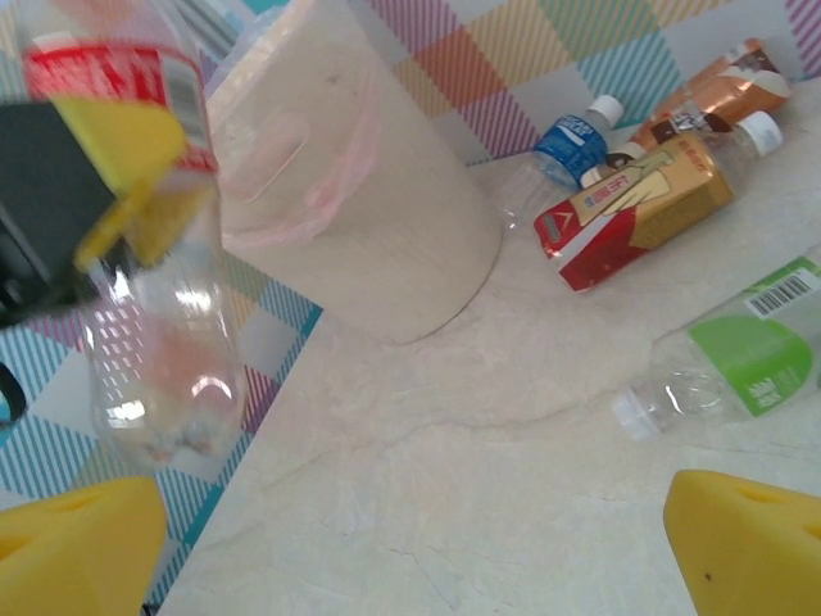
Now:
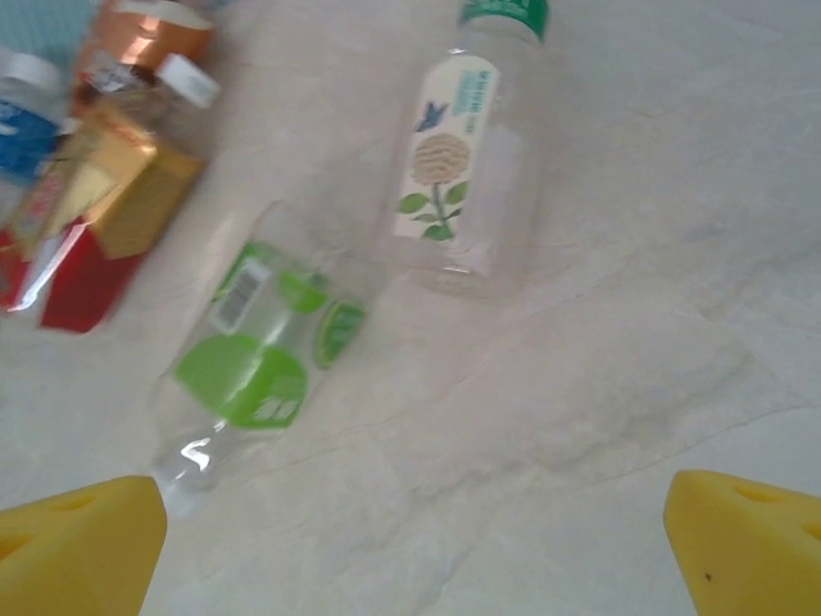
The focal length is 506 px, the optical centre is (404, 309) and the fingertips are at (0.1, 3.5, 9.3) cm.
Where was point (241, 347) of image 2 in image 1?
[770, 330]
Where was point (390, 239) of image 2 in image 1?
out of view
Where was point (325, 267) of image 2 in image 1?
out of view
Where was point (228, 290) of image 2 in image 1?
[770, 287]
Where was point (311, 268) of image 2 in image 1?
out of view
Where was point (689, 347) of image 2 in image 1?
out of view
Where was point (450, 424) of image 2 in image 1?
out of view
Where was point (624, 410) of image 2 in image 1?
out of view
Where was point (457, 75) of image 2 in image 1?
out of view
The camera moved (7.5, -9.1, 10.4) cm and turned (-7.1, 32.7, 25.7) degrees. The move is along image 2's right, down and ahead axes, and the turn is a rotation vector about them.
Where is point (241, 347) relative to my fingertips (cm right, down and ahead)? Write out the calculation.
Match in image 1: (770, 330)
Lens distortion: small
Without the rotation = (770, 330) rotated by (7.1, -32.7, -25.7) degrees = (408, 194)
Shift in x = 408 - 241 = 167 px
Pixels from centre = 408 - 404 = 4 px
Depth = (focal length * move right - pixels from centre * move ahead) / shift = (506 * 7.5 - 4 * 10.4) / 167 = (3795 - 41.6) / 167 = 3753.4 / 167 = 22.5 cm
Right of the camera = (x - centre x) * depth / focal length = (241 - 404) * 22.5 / 506 = -7.2 cm
Down from the camera = (y - centre y) * depth / focal length = (347 - 309) * 22.5 / 506 = 1.7 cm
From the fingertips = (right, down, depth) - fingertips = (-7.2, 1.7, 22.5) - (0.1, 3.5, 9.3) = (-7.3, -1.8, 13.2) cm
If I closed now, would that point be between the fingertips? no
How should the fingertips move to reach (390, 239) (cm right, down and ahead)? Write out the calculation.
Match in image 1: out of view, so can't triangulate
Estimated depth ≈ 20.2 cm
Right of the camera = (x - centre x) * depth / focal length = (390 - 404) * 20.2 / 506 = -0.6 cm
Down from the camera = (y - centre y) * depth / focal length = (239 - 309) * 20.2 / 506 = -2.8 cm
From the fingertips = (right, down, depth) - fingertips = (-0.6, -2.8, 20.2) - (0.1, 3.5, 9.3) = (-0.7, -6.3, 10.9) cm
If I closed now, would that point be between the fingertips? no
